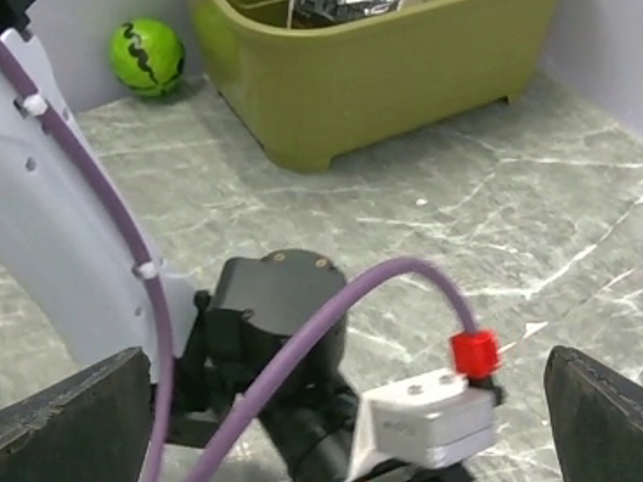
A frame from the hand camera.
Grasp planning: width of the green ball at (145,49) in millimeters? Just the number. 77
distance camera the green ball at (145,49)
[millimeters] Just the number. 731
